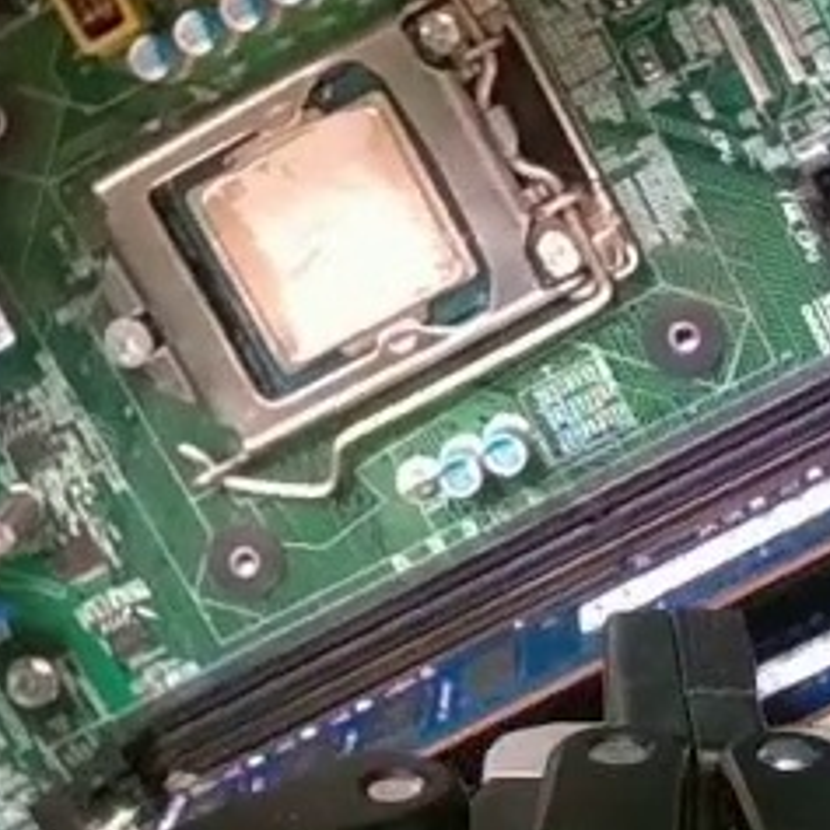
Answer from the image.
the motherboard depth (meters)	0.198
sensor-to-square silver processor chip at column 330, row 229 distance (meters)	0.198
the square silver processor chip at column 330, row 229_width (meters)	0.032
